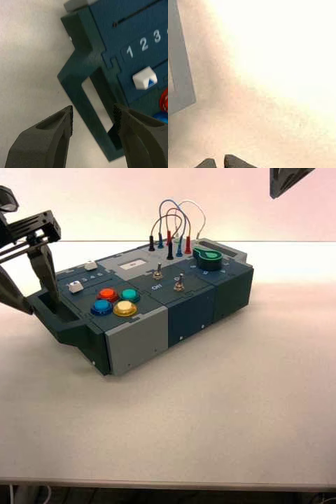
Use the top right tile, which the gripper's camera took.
At what distance from the camera does the spot at 169,39 appear (cm)?

24.9

Can you tell how far the spot at 204,44 is from the camera (cm)?

34.0

What's the depth of the spot at 240,79 in this frame (cm)?

34.4

Find out if the spot at 285,80 is farther than 20 centimetres from the camera
Yes or no?

Yes.

